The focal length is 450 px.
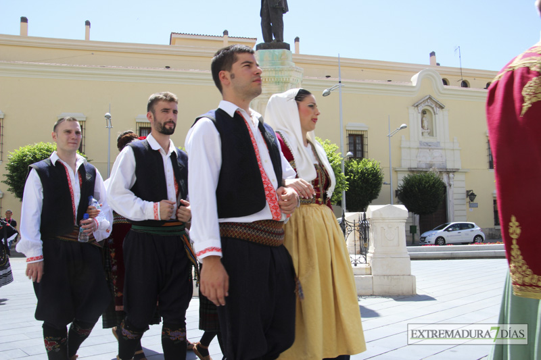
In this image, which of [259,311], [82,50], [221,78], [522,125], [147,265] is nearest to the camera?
[522,125]

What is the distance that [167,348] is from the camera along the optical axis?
302 centimetres

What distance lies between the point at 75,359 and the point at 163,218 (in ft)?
4.76

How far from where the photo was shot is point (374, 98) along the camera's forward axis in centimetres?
2806

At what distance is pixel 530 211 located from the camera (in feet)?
5.42

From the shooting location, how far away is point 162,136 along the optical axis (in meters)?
3.46

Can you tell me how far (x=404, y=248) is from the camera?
7102 mm

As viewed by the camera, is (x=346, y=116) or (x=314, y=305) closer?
(x=314, y=305)

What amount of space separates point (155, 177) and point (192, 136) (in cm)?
114

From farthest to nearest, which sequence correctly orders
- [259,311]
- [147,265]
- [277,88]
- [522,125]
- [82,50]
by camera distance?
[82,50] > [277,88] > [147,265] > [259,311] > [522,125]

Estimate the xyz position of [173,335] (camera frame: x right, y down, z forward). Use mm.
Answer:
(-653, 1047, 3033)

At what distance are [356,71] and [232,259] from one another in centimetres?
3180

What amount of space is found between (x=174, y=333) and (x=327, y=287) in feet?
3.57

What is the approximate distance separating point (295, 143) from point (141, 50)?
89.7 ft

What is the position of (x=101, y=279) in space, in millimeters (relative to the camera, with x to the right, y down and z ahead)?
(-1332, 782, 3543)

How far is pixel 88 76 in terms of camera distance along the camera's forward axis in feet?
80.3

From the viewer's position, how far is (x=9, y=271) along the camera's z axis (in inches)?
278

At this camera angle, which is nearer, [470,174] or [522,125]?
[522,125]

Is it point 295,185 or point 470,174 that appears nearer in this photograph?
point 295,185

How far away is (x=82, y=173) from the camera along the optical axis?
367 cm

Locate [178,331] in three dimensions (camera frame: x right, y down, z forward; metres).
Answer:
(-0.62, 1.03, 3.05)

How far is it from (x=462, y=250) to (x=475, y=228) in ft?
33.1

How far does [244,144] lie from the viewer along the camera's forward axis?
2.32 meters
